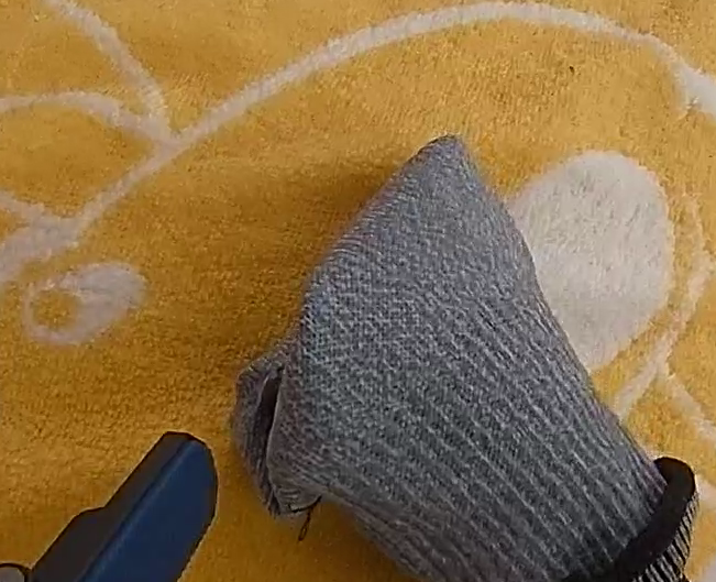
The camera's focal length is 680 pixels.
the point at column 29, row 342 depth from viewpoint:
5.9 inches
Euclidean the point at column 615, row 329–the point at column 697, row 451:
1.6 inches
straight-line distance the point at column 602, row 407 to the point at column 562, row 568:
1.3 inches
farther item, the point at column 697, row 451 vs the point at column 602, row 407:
the point at column 697, row 451
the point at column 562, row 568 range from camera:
4.2 inches
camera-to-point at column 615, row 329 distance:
6.6 inches
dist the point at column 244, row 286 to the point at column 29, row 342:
2.2 inches
